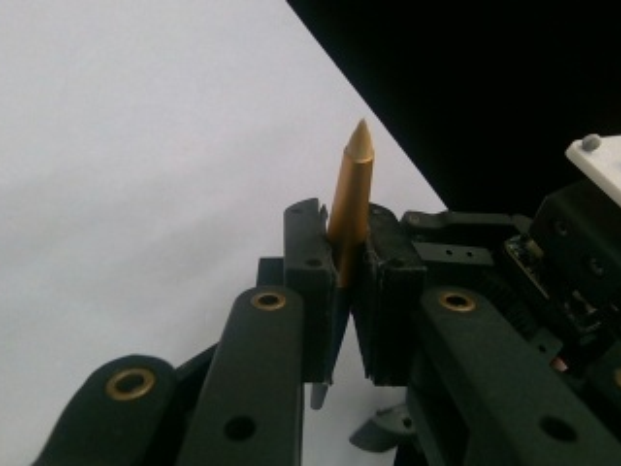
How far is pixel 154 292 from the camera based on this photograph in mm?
205

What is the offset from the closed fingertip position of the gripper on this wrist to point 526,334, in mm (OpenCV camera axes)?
(84, 40, 65)

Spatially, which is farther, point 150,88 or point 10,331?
point 150,88

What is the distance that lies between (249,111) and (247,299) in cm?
29.2

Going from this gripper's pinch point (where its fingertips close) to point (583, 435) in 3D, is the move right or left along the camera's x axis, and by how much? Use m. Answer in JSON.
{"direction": "right", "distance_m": 0.026}

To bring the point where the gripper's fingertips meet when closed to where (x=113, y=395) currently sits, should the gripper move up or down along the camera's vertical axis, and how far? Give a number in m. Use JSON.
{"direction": "down", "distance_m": 0.020}

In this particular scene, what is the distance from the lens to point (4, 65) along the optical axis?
205 millimetres

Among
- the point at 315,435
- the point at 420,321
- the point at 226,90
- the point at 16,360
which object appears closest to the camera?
the point at 420,321

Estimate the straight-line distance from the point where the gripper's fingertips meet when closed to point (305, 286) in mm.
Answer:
32

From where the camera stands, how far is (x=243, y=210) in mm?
282

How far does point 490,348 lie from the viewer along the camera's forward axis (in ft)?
0.208

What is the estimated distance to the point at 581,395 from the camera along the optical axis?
6.2 cm

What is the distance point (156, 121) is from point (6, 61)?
0.081 m

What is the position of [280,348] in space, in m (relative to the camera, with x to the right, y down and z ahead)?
(-0.005, 0.018, 0.064)

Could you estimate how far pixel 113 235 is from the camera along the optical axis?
0.668ft

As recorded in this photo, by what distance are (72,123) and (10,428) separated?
0.149 meters

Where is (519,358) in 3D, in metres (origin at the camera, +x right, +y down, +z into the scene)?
(0.030, 0.018, 0.061)

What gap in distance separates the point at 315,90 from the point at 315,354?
0.401 m

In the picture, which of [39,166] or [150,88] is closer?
[39,166]

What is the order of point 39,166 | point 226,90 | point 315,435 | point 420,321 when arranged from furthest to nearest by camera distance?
point 226,90, point 315,435, point 39,166, point 420,321

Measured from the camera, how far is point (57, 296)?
17.2cm

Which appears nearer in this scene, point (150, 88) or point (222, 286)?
point (222, 286)

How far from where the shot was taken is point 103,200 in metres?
0.209

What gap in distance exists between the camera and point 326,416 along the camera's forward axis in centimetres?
24.7

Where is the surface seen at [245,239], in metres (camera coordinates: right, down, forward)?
(-0.042, 0.004, 0.270)

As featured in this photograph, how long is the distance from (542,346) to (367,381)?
0.140 metres

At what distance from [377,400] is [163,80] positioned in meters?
0.263
